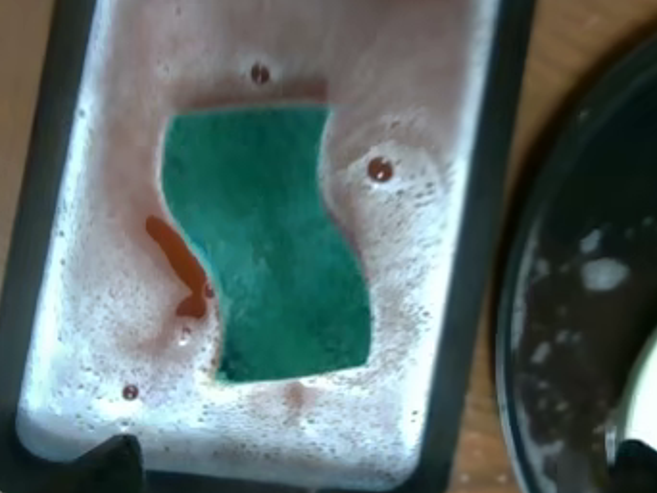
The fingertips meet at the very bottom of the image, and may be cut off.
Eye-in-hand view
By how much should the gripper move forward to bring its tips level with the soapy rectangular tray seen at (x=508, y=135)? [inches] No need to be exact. approximately 9 inches
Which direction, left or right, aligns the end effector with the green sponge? left
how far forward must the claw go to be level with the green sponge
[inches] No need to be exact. approximately 7 inches
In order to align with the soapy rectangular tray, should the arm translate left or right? right
